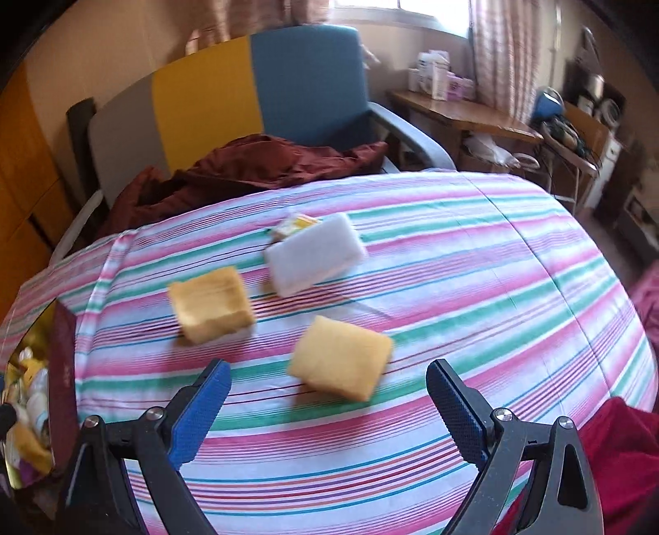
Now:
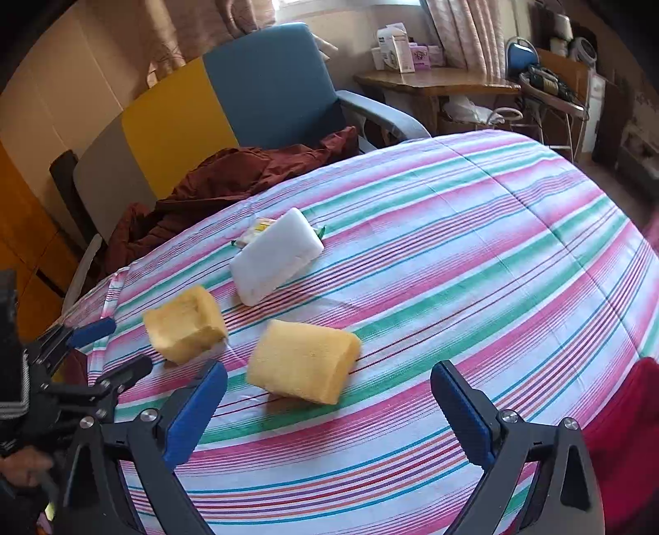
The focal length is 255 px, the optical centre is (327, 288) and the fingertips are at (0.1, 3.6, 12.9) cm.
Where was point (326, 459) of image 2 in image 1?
[352, 452]
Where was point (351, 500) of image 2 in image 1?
[373, 491]
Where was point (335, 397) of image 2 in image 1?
[368, 394]
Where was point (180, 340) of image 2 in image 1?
[207, 320]
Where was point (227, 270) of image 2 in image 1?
[258, 257]
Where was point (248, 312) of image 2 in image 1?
[279, 303]
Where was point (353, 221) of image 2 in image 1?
[387, 236]
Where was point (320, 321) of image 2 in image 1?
[354, 323]
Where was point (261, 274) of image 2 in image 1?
[302, 269]
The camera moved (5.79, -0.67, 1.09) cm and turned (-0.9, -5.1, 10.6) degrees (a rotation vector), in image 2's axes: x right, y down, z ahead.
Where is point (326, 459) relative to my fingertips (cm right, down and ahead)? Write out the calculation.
Match in image 1: (352, 452)
Lens distortion: too large to triangulate
Depth by eye ≈ 15.3 cm
Right of the camera ≈ -0.1 cm
Down from the camera ≈ 12.3 cm
From the fingertips = (right, down, depth) − fingertips = (-0.1, 12.3, 15.3) − (0.1, 3.6, 12.9) = (-0.2, 8.7, 2.4) cm
Would closing now pinch that exact spot? no
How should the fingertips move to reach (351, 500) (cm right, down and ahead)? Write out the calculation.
Match in image 1: (373, 491)
Lens distortion: too large to triangulate
Depth by eye ≈ 13.0 cm
Right of the camera ≈ 1.7 cm
Down from the camera ≈ 14.7 cm
From the fingertips = (right, down, depth) − fingertips = (1.7, 14.7, 13.0) − (0.1, 3.6, 12.9) = (1.6, 11.1, 0.1) cm
Would closing now pinch that exact spot? no
